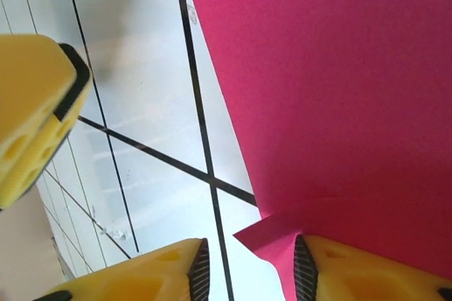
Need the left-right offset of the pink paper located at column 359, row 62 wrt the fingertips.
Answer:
2.0 centimeters right, roughly.
